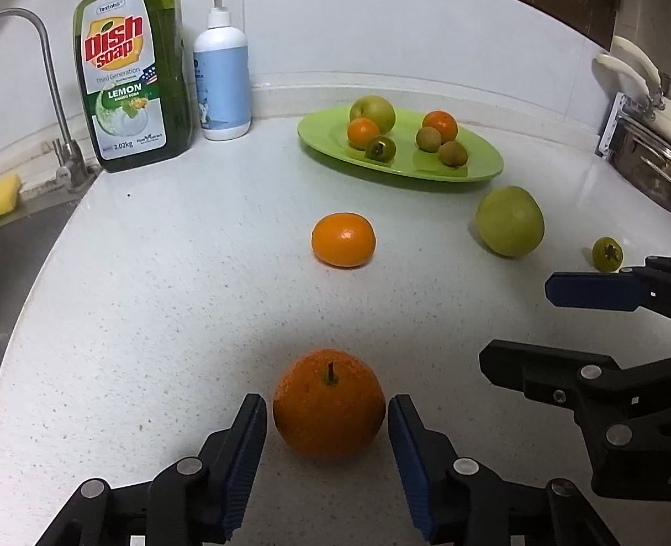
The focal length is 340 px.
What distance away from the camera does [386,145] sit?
0.953 feet

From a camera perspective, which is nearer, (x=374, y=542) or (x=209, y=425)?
(x=374, y=542)

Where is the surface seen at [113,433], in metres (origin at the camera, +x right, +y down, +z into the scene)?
(-0.098, 0.067, 0.113)

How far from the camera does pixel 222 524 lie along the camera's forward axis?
2.19 inches

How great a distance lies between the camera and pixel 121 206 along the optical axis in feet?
0.827

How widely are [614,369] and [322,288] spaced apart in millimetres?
147

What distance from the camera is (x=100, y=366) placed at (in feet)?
0.450

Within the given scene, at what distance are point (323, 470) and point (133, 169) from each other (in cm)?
34.9

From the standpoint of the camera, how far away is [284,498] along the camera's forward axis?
0.103m

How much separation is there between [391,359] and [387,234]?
101mm

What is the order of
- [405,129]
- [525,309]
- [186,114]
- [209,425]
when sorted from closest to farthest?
1. [209,425]
2. [525,309]
3. [186,114]
4. [405,129]

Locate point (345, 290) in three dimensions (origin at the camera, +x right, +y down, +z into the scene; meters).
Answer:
(0.006, 0.010, 0.186)

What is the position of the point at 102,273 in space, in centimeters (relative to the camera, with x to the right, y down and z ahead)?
(-15.4, -0.4, 18.8)

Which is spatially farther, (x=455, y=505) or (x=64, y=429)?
(x=64, y=429)

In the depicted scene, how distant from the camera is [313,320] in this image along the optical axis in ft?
0.555

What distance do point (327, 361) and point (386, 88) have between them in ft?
1.470

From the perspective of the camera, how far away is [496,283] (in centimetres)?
20.1

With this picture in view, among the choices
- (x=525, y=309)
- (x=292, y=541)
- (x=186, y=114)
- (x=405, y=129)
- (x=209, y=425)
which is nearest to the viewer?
(x=292, y=541)

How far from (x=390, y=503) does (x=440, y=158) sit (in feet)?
1.021

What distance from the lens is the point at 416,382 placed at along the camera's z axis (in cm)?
14.5

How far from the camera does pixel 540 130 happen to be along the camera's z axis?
1.699 ft

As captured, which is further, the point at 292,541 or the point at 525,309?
the point at 525,309

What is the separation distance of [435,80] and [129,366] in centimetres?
52.8
